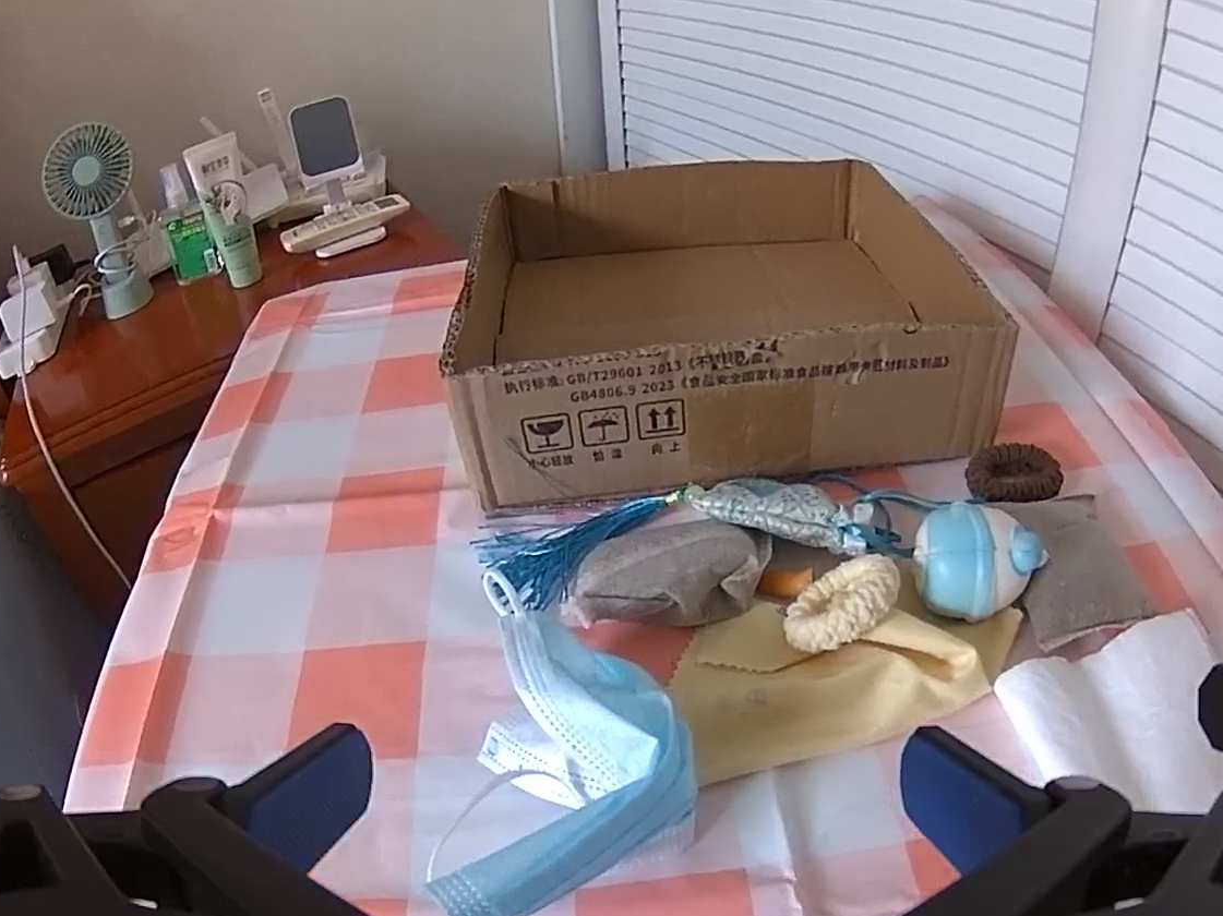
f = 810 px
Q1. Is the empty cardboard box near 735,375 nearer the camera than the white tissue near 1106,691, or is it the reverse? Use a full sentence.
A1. Between the empty cardboard box near 735,375 and the white tissue near 1106,691, the one more in the foreground is the white tissue.

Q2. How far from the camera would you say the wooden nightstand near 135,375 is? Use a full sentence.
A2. Measured from the camera, the wooden nightstand near 135,375 is 618 millimeters away.

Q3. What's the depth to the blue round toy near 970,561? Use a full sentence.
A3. The camera is separated from the blue round toy near 970,561 by 289 millimeters.

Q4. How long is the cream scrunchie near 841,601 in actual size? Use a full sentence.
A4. The estimate for the length of the cream scrunchie near 841,601 is 49 millimeters.

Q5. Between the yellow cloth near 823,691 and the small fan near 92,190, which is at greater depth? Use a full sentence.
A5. Comparing the yellow cloth near 823,691 with the small fan near 92,190, the object at greater depth is the small fan.

